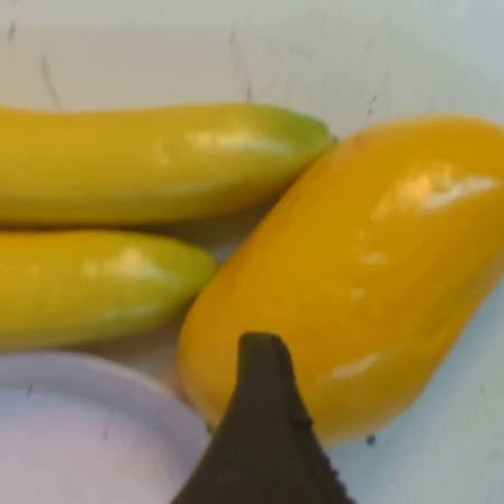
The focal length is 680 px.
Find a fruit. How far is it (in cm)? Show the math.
Position in the image: (370, 267)
Endpoints: (274, 208), (451, 345)
Apparent size = sqrt((451 - 274)**2 + (345 - 208)**2) = 224 px
Real size ~ 6.0 cm
Depth = focal length * real size / apparent size = 680 * 6.0 / 224 = 18.2 cm
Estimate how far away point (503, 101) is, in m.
0.218
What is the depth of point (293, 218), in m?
0.187
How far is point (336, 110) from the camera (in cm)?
22.6
